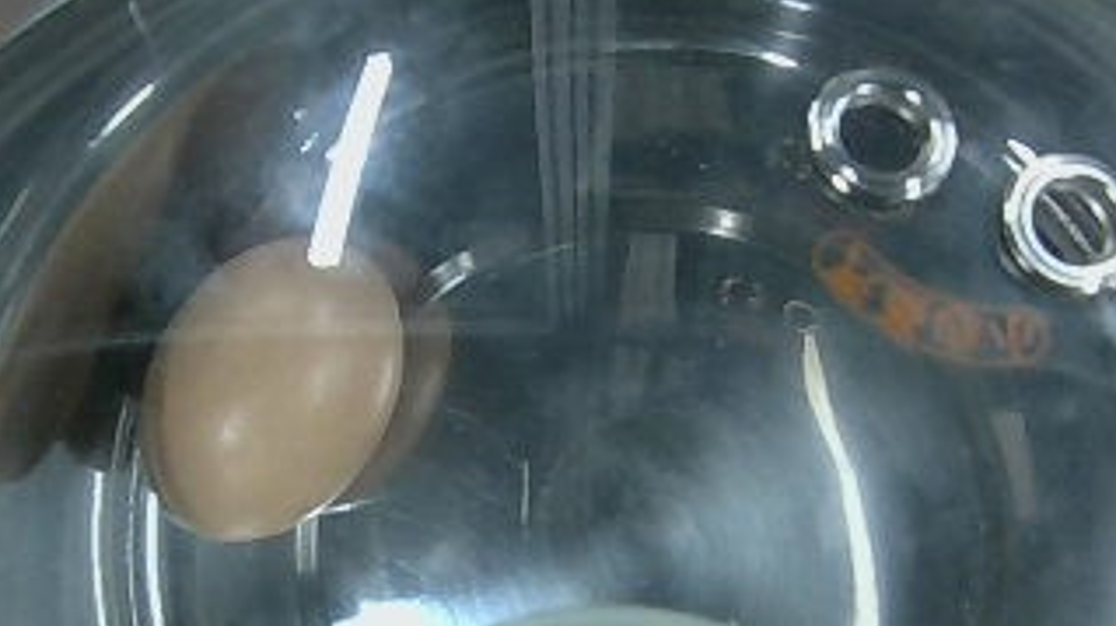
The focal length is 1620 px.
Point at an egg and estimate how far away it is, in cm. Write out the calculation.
Location: (271, 396)
Endpoints: (222, 541), (314, 266)
Size in the image = √((314 - 222)² + (541 - 266)²) = 290 px
Actual size ≈ 5.1 cm
Depth = focal length · actual size / size in the image = 1620 · 5.1 / 290 = 28.5 cm
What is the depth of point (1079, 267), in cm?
25.2
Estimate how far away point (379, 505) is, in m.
0.291
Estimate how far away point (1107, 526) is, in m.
0.269
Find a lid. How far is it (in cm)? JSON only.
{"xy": [806, 239], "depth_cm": 27.2}
